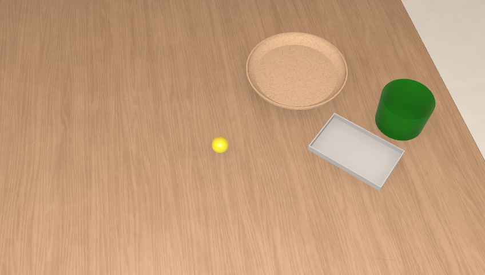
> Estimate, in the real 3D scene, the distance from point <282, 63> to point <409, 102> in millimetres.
232 mm
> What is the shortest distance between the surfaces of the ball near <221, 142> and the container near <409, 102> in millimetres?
250 mm
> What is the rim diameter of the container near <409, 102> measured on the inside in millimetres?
82 mm
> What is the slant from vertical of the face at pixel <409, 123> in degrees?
2 degrees
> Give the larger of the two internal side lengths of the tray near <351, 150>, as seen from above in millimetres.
126 mm
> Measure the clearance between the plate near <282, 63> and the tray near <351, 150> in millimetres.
20 mm
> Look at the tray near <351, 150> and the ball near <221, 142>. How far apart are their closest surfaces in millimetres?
128 mm
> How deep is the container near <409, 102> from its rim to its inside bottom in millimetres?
55 mm
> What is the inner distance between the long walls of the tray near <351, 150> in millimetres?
78 mm
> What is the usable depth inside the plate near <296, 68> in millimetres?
17 mm
